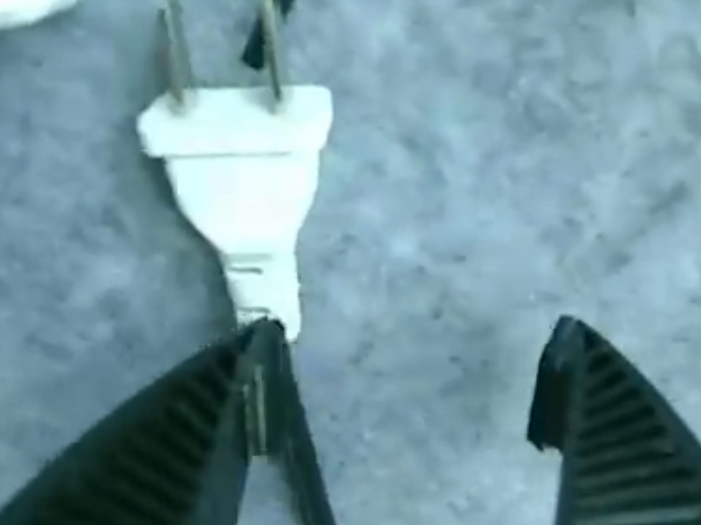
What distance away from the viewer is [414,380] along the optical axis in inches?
5.32

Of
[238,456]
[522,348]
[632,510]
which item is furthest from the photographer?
[522,348]

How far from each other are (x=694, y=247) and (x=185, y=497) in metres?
0.080

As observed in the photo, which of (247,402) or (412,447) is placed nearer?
(247,402)

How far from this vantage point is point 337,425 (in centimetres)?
13.9

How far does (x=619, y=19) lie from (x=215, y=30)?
53 mm

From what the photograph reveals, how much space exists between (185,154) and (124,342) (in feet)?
0.116

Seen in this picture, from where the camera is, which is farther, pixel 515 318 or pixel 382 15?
pixel 515 318

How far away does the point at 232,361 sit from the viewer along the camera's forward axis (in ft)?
0.374

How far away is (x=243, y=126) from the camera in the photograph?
0.110m

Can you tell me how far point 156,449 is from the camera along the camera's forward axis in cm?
9.9

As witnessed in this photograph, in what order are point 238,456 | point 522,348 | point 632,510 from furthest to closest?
point 522,348 → point 238,456 → point 632,510

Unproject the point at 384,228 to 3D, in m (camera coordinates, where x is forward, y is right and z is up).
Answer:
(0.122, 0.005, 0.005)

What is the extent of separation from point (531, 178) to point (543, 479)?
0.055 meters

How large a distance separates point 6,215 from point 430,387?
6.9 cm

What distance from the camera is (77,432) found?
13.9 cm

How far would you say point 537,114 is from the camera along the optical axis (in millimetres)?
114

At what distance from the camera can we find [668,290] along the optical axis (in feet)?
0.418

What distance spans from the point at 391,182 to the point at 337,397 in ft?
0.125

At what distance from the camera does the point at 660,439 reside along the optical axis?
0.098m

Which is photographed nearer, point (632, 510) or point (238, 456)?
point (632, 510)

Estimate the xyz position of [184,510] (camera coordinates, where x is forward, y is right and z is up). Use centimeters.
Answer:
(9.2, -1.8, -2.6)

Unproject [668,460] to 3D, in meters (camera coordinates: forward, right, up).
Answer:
(0.095, 0.035, -0.022)
